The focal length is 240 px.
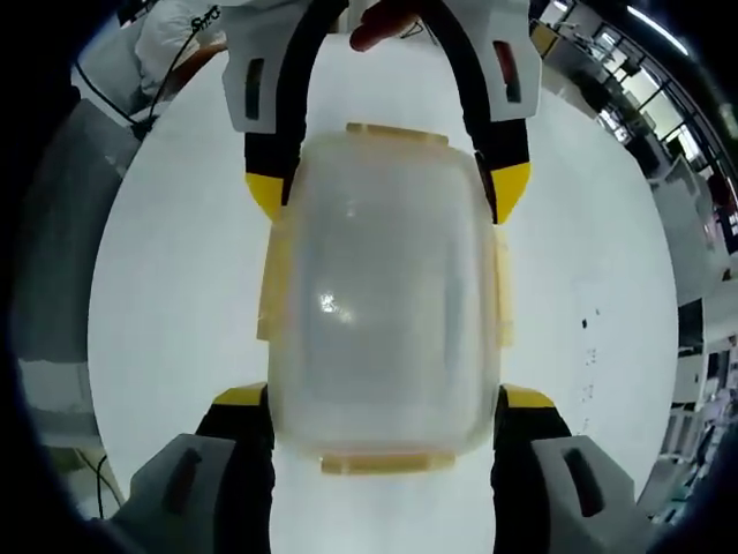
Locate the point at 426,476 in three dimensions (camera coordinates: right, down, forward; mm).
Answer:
(39, 156, 147)

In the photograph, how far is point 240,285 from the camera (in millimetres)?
163

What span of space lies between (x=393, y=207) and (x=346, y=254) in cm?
4.4

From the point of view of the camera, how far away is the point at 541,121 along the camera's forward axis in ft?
0.881

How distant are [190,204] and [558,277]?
1.207 ft

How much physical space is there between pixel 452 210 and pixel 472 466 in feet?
0.685

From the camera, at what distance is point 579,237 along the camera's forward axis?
21.9 cm

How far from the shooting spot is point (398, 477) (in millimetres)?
145

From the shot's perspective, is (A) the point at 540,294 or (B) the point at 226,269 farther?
(A) the point at 540,294

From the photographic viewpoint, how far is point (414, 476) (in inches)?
5.76

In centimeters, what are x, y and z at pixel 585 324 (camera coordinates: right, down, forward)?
(22.8, 4.8, 19.4)

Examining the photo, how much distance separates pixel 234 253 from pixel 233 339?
0.067m

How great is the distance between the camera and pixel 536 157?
23.8 centimetres

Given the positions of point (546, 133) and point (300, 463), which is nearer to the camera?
point (300, 463)

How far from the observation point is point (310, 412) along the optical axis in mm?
125

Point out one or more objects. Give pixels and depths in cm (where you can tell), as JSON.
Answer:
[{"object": "grey floor", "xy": [58, 267]}, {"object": "latches", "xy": [381, 463]}, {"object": "container", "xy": [381, 289], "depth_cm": 14.7}]

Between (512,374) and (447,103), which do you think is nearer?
(512,374)

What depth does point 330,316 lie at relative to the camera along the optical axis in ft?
0.462
